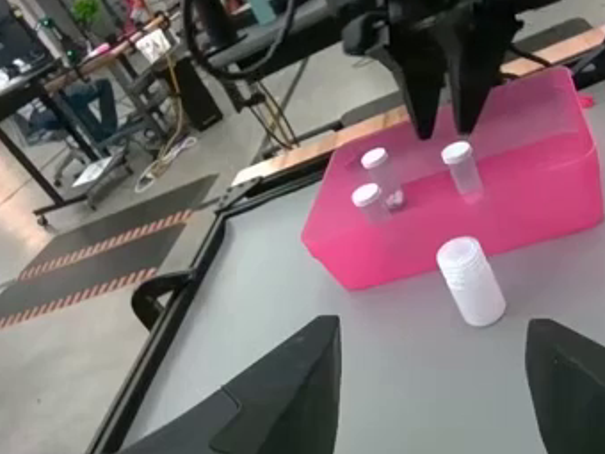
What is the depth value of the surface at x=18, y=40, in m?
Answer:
about 3.928 metres
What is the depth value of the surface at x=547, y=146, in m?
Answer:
about 0.540 metres
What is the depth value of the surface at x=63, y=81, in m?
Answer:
about 4.103 metres
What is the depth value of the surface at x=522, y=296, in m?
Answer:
about 0.405 metres
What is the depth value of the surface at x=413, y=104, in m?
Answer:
about 0.423 metres
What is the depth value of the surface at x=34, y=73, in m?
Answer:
about 3.916 metres
